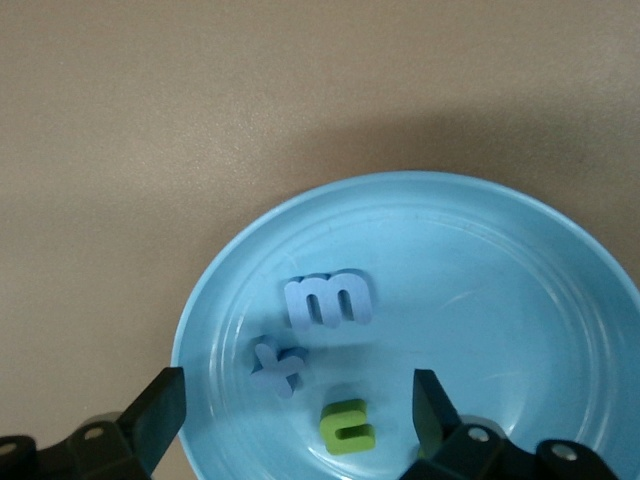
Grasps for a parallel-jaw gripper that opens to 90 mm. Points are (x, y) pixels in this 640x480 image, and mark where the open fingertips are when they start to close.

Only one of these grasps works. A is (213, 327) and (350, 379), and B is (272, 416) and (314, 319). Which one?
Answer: B

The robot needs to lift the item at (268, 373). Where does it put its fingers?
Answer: [[264, 404], [289, 322]]

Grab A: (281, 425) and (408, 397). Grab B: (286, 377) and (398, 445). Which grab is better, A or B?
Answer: A

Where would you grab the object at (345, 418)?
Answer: [[303, 433], [393, 414]]

